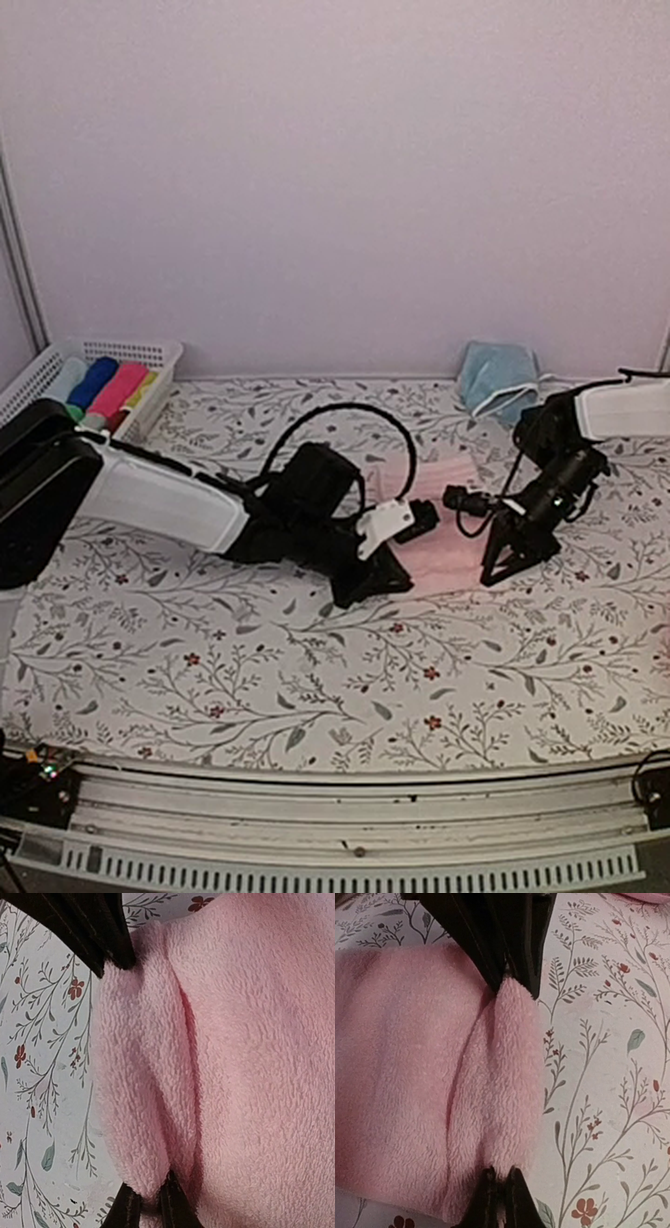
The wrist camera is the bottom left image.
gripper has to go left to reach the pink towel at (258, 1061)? no
